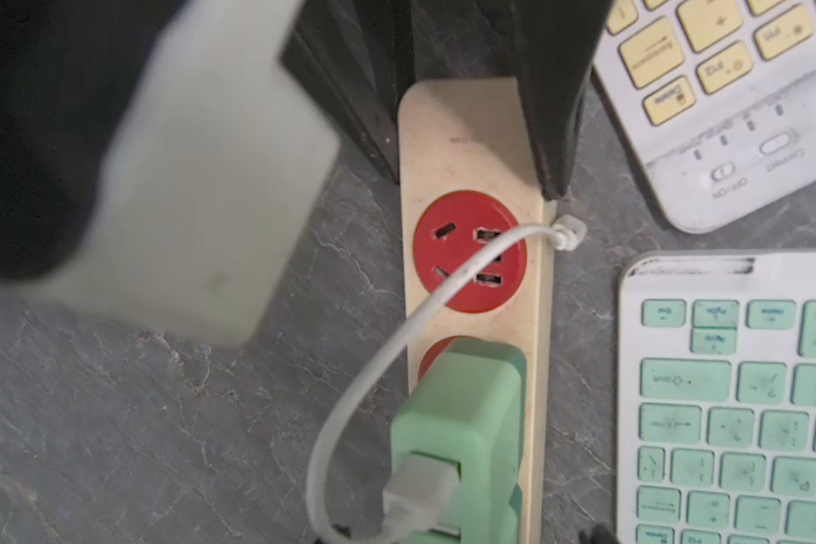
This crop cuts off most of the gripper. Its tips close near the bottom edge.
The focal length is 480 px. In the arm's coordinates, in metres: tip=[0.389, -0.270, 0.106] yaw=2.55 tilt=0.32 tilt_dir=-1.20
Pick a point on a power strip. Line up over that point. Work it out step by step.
Power strip: at (462, 129)
Spot straight below the gripper: (489, 479)
Error right in the picture ≈ -0.020 m
Error up in the picture ≈ 0.072 m
Picture right, in the arm's axes = (cos(yaw), sin(yaw)) = (cos(2.55), sin(2.55)) = (-0.830, 0.558)
Picture up, in the arm's axes = (-sin(yaw), cos(yaw)) = (-0.558, -0.830)
Move = error right × picture right + error up × picture up = -0.020 × (-0.830, 0.558) + 0.072 × (-0.558, -0.830) = (-0.024, -0.071) m
Goal = tip + move = (0.389, -0.270) + (-0.024, -0.071) = (0.365, -0.341) m
Length of the move = √((-0.024)² + (-0.071)²) = 0.075 m
Already lined up (within 0.02 m)? 0.075 ≥ 0.02, so no
